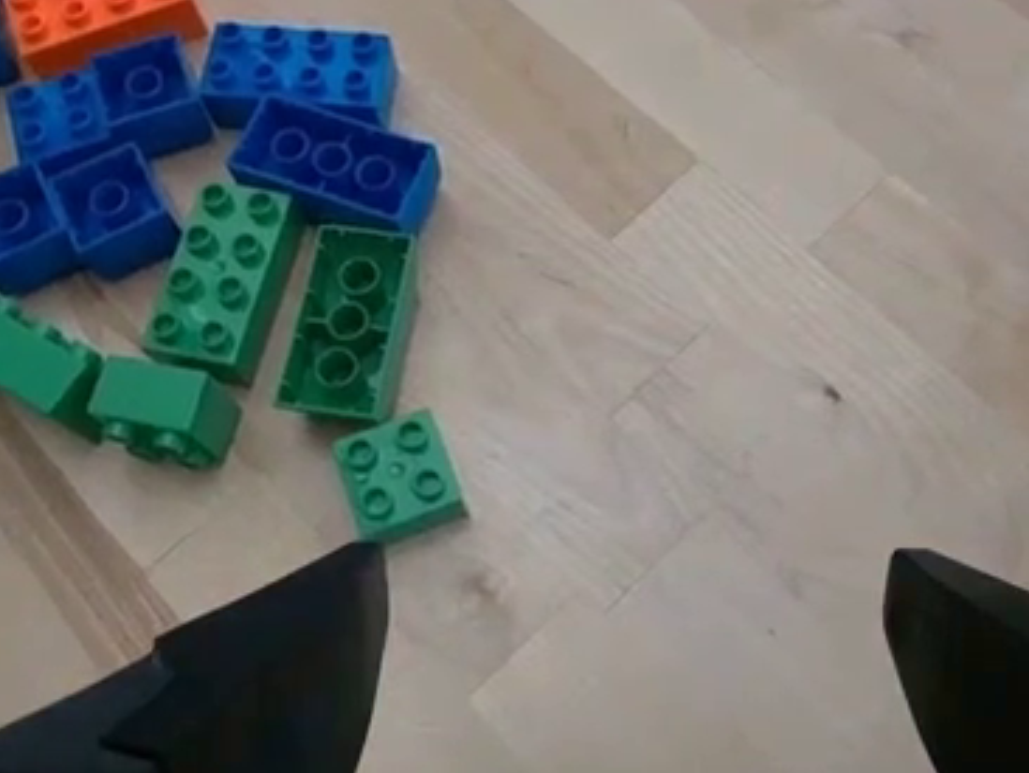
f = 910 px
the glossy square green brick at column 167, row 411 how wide 0.028 m
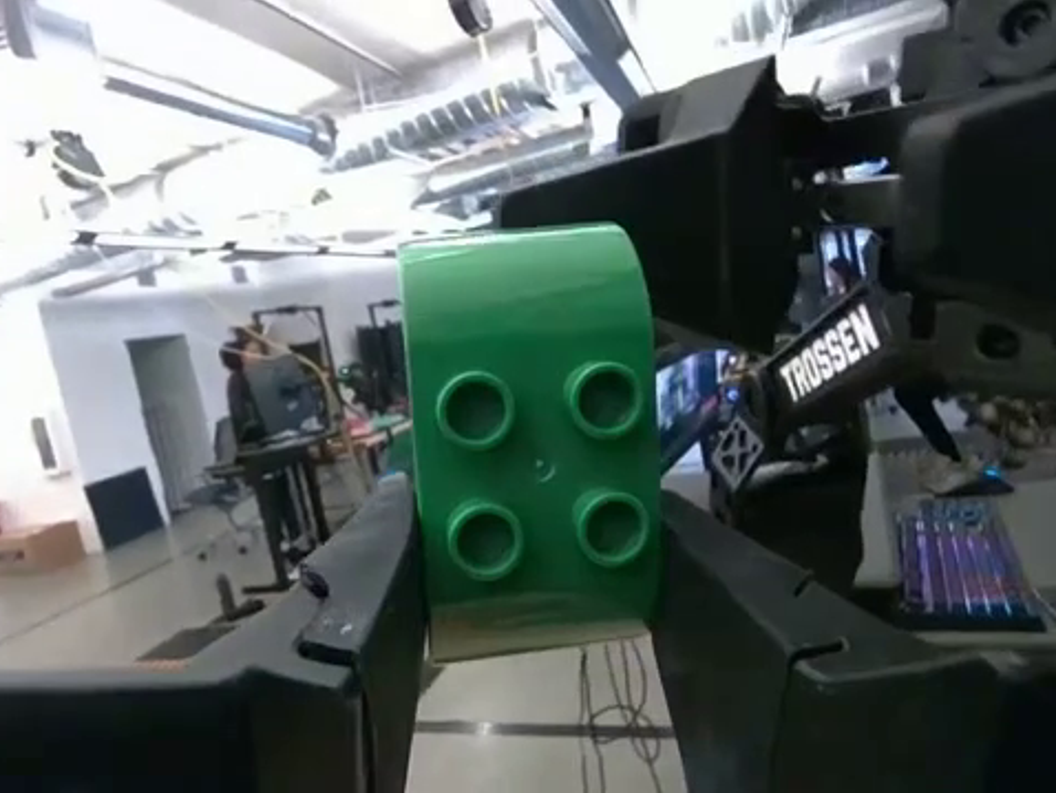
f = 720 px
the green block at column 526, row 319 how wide 0.030 m
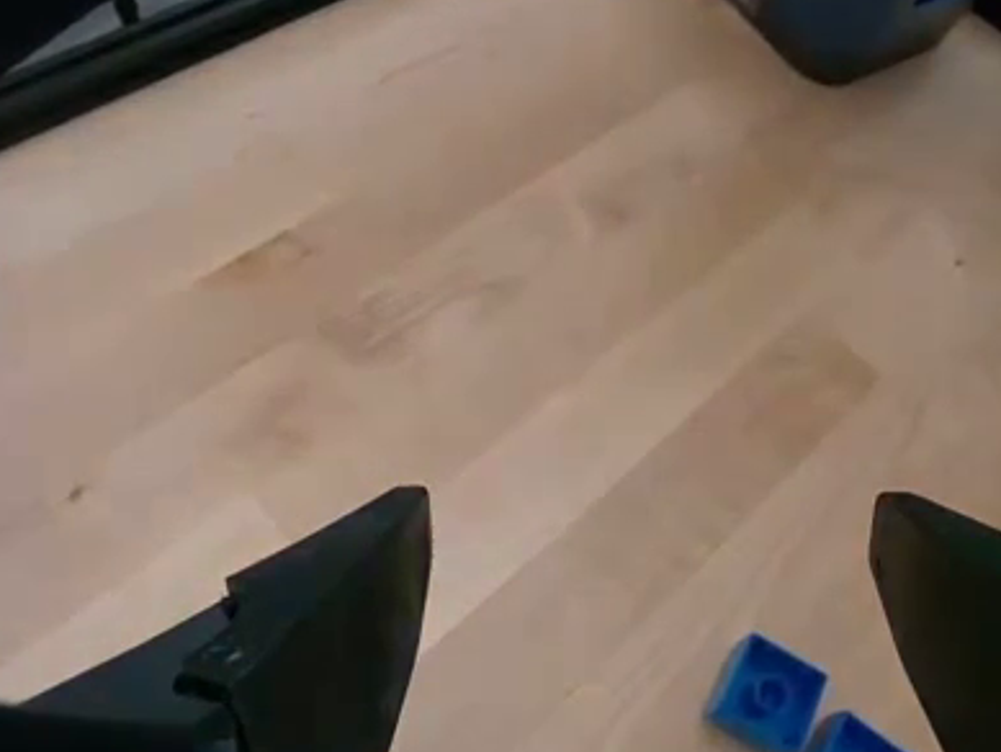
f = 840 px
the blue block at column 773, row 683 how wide 0.036 m
